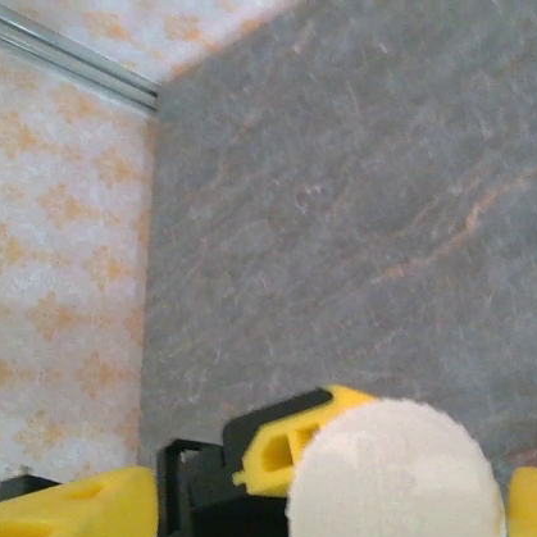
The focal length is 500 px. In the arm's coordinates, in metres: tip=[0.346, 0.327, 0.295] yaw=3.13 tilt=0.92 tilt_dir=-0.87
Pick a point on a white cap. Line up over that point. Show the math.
White cap: pixel (395, 506)
Where the gripper would land: (350, 488)
Offset right in the image ~ 0.008 m
Offset up in the image ~ -0.003 m
Image right, in the arm's axes = (cos(yaw), sin(yaw)) = (cos(3.13), sin(3.13)) = (-1.000, 0.012)
Image up, in the arm's axes = (-sin(yaw), cos(yaw)) = (-0.012, -1.000)
Move = offset right * image right + offset up * image up = 0.008 * (-1.000, 0.012) + (-0.003) * (-0.012, -1.000) = (-0.008, 0.003) m
Target = tip + move = (0.346, 0.327) + (-0.008, 0.003) = (0.338, 0.330) m
Length of the move = sqrt((-0.008)**2 + 0.003**2) = 0.009 m
Lined up before moving (within 0.02 m)? 0.009 < 0.02, so yes
